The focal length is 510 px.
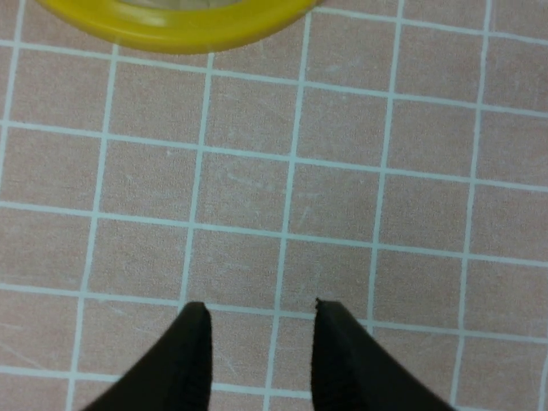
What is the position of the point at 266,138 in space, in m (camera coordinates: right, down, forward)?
(-0.004, -0.034, 0.262)

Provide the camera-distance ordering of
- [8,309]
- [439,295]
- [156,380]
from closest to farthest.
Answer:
[156,380], [8,309], [439,295]

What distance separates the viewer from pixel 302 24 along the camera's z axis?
268mm

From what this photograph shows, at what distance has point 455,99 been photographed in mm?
278

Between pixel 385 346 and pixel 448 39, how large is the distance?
0.16m

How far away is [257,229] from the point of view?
259 mm

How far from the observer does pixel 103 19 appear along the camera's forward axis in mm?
242

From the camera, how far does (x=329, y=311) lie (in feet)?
0.36

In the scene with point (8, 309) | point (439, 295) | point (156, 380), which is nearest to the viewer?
point (156, 380)

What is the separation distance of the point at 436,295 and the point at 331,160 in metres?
0.09

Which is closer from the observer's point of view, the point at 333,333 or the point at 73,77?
the point at 333,333

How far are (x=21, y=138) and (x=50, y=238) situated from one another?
0.165 ft

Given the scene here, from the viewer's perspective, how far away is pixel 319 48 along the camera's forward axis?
269mm

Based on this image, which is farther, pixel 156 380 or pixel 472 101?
pixel 472 101

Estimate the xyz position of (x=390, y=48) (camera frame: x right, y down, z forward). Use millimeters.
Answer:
(61, -82, 274)

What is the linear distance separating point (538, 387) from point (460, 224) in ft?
0.31

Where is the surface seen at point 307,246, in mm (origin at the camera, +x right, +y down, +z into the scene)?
(17, 21, 262)

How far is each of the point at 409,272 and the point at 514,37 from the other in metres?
0.14

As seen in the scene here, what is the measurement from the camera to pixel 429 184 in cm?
27.3

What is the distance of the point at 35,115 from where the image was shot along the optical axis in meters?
0.25

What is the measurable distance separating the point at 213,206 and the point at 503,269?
155 millimetres

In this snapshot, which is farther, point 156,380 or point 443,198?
point 443,198

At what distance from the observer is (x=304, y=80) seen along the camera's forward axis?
26.7 cm
